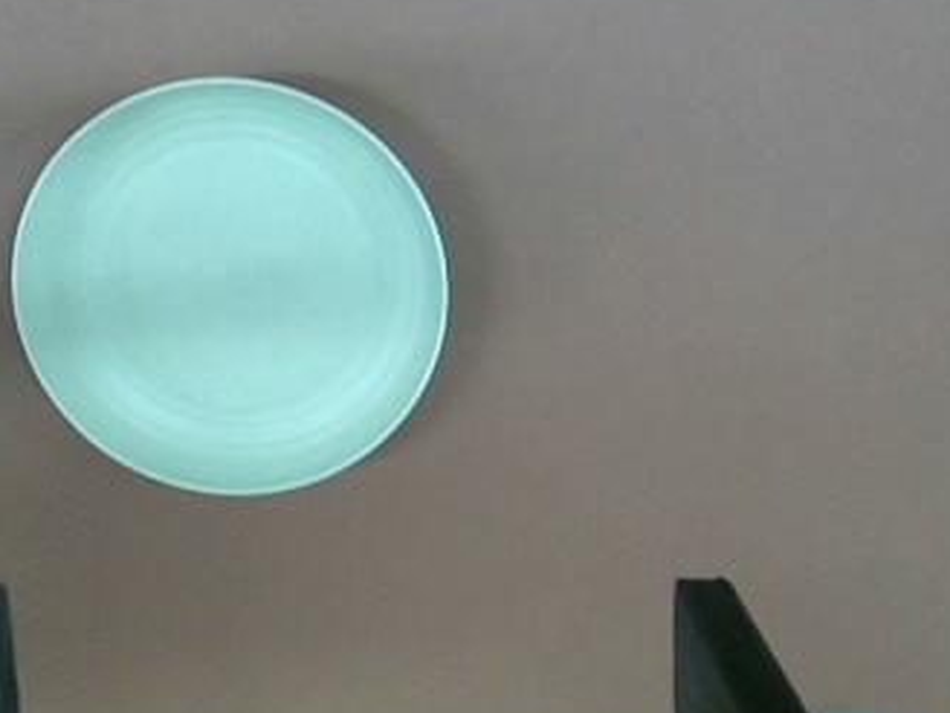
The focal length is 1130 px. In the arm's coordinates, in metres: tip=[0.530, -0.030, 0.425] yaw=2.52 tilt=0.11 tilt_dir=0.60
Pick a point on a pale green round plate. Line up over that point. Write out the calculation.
Pale green round plate: at (227, 259)
Spot straight below the gripper: (421, 126)
Offset right in the image ≈ -0.103 m
Offset up in the image ≈ -0.069 m
Image right, in the arm's axes = (cos(yaw), sin(yaw)) = (cos(2.52), sin(2.52)) = (-0.813, 0.582)
Image up, in the arm's axes = (-sin(yaw), cos(yaw)) = (-0.582, -0.813)
Move = offset right × image right + offset up × image up = -0.103 × (-0.813, 0.582) + (-0.069) × (-0.582, -0.813) = (0.124, -0.004) m
New position = tip + move = (0.530, -0.030) + (0.124, -0.004) = (0.654, -0.034) m
Distance to move = √(0.124² + (-0.004)²) = 0.124 m
Lined up already (within 0.02 m)? 0.124 ≥ 0.02, so no
